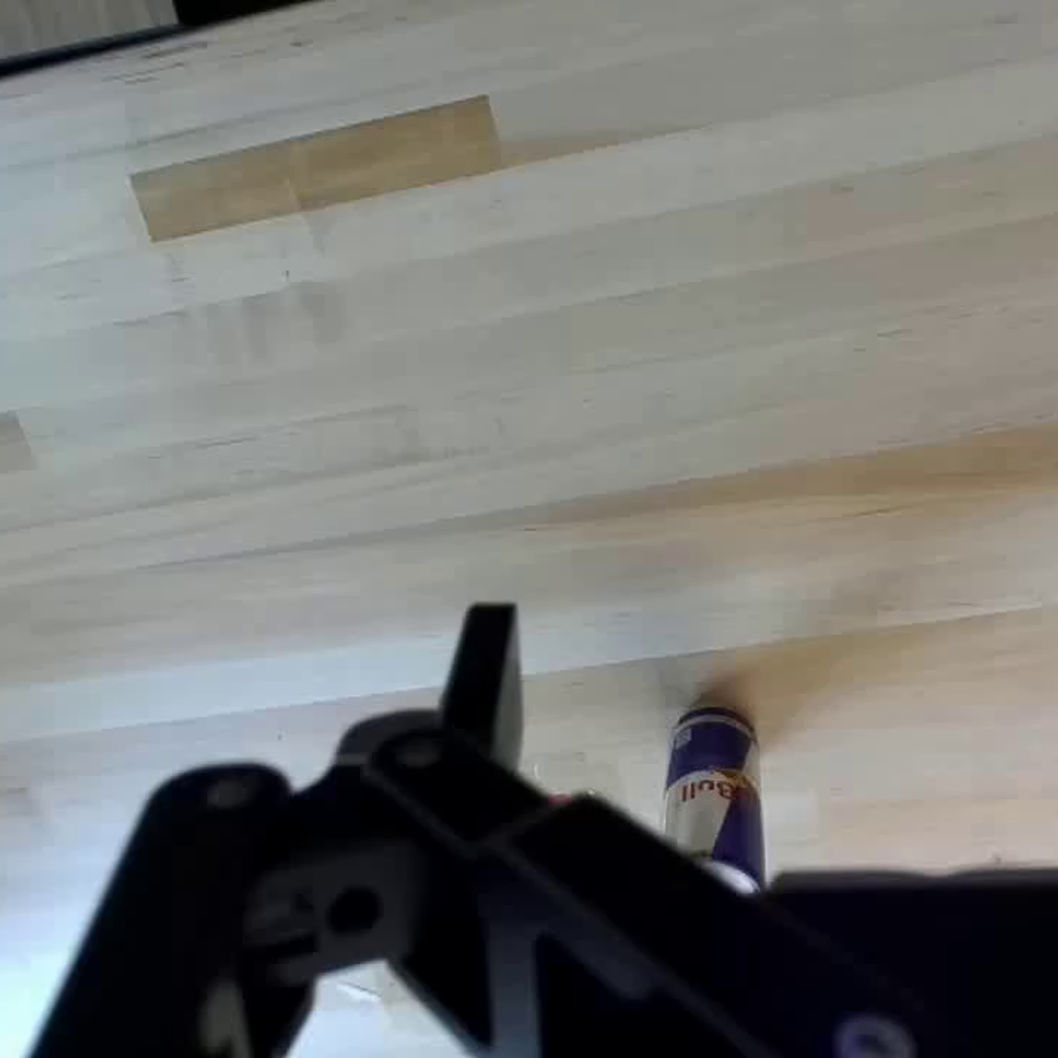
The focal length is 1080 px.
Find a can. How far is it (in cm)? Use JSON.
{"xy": [713, 781], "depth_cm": 56.0}
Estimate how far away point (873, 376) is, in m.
0.534
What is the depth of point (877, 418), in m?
0.541
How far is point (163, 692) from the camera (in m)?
0.652
